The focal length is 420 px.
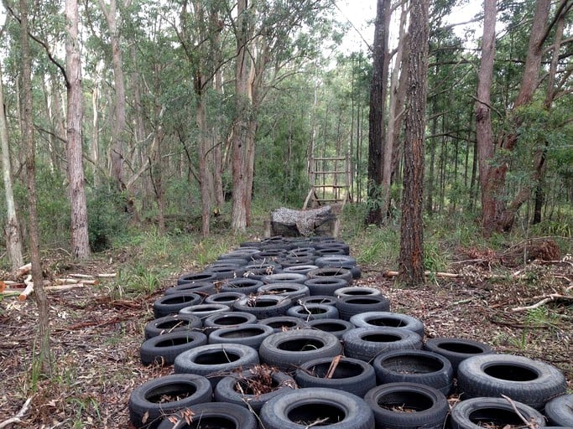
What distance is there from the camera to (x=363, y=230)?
507 inches

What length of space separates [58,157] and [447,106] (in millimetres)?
16144

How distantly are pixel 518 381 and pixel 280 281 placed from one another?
3.89 m

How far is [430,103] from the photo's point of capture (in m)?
18.2

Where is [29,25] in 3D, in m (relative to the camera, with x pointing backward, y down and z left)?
(-10.77, -4.81, 6.53)

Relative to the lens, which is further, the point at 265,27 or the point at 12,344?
the point at 265,27

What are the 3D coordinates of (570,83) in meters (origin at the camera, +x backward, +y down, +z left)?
(-12.11, -3.75, -8.13)

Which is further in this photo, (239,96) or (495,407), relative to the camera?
(239,96)

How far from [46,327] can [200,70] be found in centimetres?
940

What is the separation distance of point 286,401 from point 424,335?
232 centimetres

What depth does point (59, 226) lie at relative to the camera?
37.5ft

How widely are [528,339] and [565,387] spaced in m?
1.49

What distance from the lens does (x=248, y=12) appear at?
38.5 ft

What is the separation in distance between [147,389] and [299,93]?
25893mm

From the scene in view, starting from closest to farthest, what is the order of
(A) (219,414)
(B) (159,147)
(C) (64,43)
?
(A) (219,414)
(C) (64,43)
(B) (159,147)

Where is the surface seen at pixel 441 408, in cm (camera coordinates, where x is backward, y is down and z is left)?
(-293, 134, -107)

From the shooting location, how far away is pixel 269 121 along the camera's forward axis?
20.2m

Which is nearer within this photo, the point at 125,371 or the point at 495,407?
the point at 495,407

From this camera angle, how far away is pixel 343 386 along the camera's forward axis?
3.31 metres

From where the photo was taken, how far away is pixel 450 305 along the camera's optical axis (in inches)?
226

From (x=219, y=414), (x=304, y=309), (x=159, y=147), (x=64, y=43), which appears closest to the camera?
(x=219, y=414)

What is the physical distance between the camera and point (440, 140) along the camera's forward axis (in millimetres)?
21781

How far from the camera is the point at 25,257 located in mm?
9344
